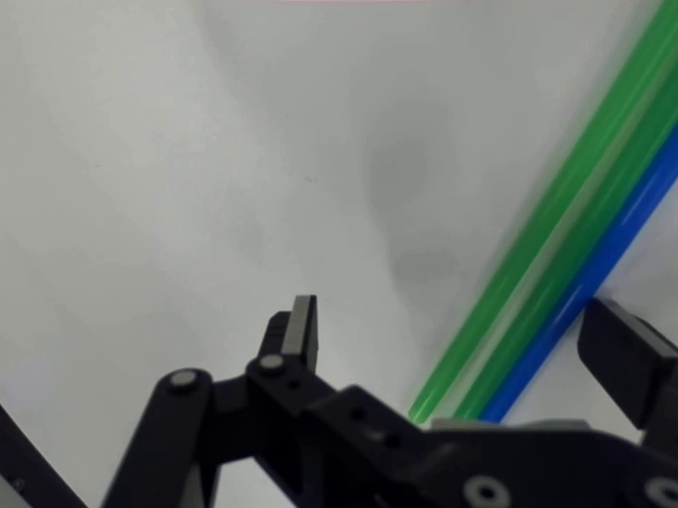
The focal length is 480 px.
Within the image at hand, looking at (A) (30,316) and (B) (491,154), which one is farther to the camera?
(A) (30,316)

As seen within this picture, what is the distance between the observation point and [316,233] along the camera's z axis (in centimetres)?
17.4

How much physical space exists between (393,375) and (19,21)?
190mm

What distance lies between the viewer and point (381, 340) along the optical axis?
0.612ft

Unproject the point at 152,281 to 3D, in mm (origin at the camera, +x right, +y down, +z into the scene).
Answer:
(-82, 12, 214)

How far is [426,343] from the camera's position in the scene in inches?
7.09

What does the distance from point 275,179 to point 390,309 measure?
6.3cm

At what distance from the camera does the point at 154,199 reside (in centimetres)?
19.2

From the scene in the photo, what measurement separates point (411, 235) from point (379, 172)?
2.4 cm

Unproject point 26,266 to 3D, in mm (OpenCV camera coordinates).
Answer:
(-150, 6, 237)

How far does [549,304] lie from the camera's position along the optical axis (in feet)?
0.51

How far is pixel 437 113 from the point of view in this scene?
14.1 cm

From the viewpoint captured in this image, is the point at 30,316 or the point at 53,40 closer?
the point at 53,40

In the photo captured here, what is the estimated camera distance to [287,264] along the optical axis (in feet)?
0.61

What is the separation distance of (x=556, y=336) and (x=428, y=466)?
10.2cm

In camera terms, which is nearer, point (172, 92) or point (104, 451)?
point (172, 92)

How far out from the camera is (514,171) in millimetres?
142

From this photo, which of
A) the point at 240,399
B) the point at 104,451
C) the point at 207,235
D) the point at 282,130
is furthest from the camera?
the point at 104,451

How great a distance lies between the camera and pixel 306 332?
13.2 centimetres

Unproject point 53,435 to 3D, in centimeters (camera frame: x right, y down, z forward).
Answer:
(-17.8, 11.3, 30.6)

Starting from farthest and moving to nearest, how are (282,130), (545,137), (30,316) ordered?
(30,316), (282,130), (545,137)

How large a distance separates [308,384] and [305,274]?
0.268ft

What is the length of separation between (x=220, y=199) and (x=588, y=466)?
0.475 ft
